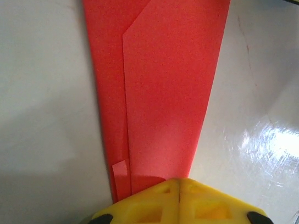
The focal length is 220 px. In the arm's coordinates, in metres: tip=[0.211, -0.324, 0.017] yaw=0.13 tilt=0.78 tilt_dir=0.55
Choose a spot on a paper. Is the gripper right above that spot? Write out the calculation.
Paper: at (165, 88)
Where the gripper would land: (175, 188)
Gap right in the picture ≈ -0.006 m
Gap up in the picture ≈ 0.044 m
Picture right, in the arm's axes = (cos(yaw), sin(yaw)) = (cos(0.13), sin(0.13)) = (0.992, 0.130)
Picture up, in the arm's axes = (-sin(yaw), cos(yaw)) = (-0.130, 0.992)
Move = gap right × picture right + gap up × picture up = -0.006 × (0.992, 0.130) + 0.044 × (-0.130, 0.992) = (-0.012, 0.043) m
Goal = tip + move = (0.211, -0.324) + (-0.012, 0.043) = (0.199, -0.281) m
Distance to move = √((-0.012)² + 0.043²) = 0.045 m
Lined up (within 0.02 m)? 0.045 ≥ 0.02, so no
